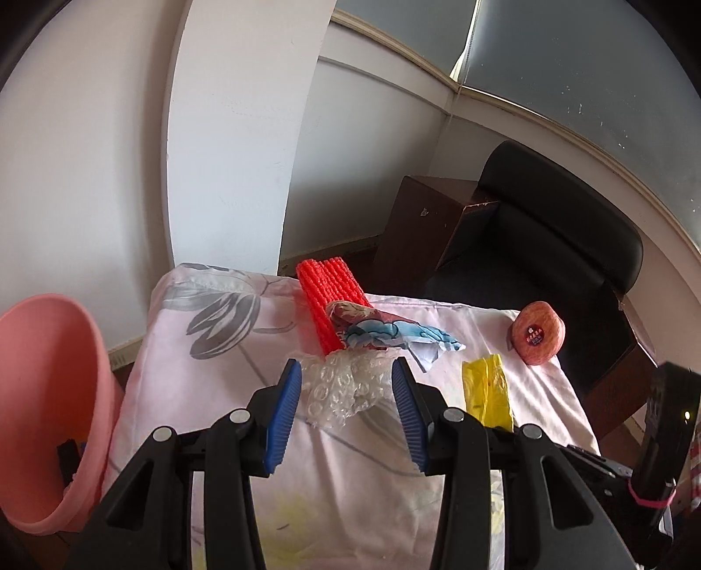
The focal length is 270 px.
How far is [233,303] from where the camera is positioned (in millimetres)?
239

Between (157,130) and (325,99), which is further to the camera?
(325,99)

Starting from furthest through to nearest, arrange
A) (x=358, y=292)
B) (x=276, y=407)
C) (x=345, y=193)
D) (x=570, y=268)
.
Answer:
1. (x=345, y=193)
2. (x=570, y=268)
3. (x=358, y=292)
4. (x=276, y=407)

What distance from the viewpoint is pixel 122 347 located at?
55.4cm

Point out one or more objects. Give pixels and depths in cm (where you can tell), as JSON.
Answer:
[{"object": "brown cabinet", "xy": [421, 228], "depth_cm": 65.1}, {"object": "white wall panel", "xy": [237, 132], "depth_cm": 38.9}, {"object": "yellow wrapper", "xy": [486, 390], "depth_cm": 18.1}, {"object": "black chair", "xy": [548, 246], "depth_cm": 78.9}, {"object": "torn blue-and-white paper wrapper", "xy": [394, 336], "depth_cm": 17.7}, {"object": "red foam net", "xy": [327, 298]}]

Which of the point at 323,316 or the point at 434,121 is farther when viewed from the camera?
the point at 434,121

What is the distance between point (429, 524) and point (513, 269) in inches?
38.09

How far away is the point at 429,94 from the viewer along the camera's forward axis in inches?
35.31

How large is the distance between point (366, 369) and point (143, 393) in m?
0.169

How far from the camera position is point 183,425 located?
0.152 metres

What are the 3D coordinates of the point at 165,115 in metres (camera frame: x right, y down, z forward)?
(-0.306, -0.305, 0.295)

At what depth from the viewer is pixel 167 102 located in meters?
0.278

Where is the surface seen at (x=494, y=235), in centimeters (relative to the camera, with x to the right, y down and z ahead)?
(55.2, -23.6, 90.0)

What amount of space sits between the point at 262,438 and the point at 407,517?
0.150m

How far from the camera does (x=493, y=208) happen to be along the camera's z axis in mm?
837

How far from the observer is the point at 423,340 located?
18.3 cm

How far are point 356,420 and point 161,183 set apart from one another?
1.766 feet

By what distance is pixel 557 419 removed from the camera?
234mm
